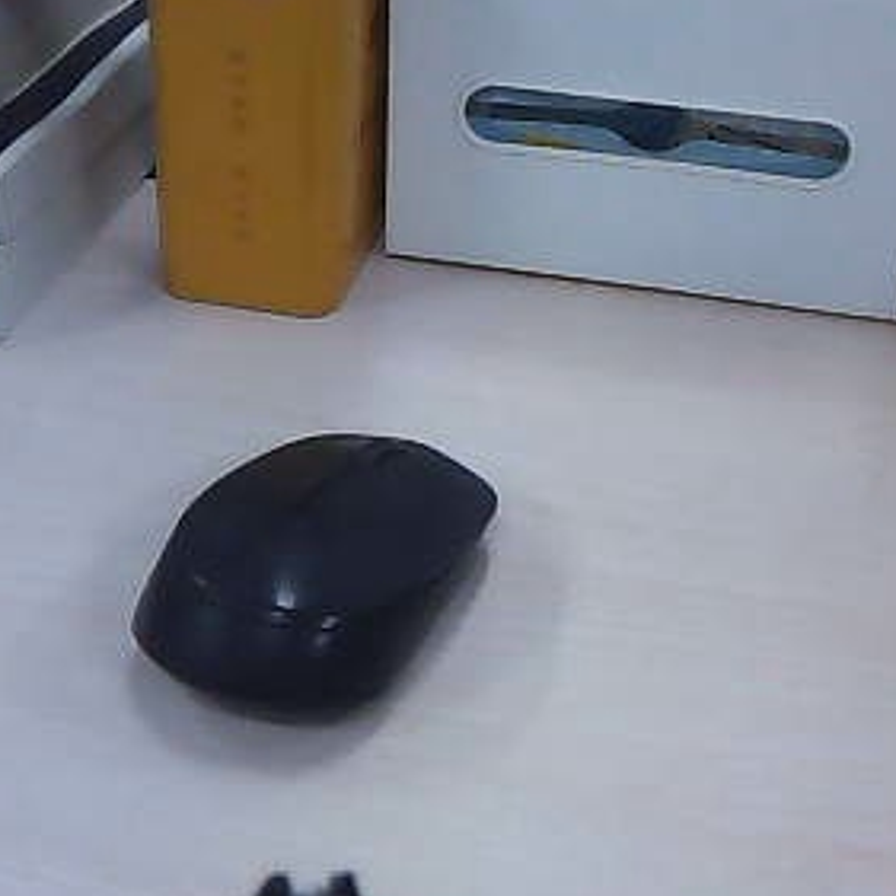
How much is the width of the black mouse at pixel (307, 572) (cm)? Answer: A grasp on the black mouse at pixel (307, 572) requires a jaw opening of about 6.0 cm.
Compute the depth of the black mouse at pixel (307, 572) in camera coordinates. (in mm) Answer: From where the picture was taken, the black mouse at pixel (307, 572) is about 306 mm away.
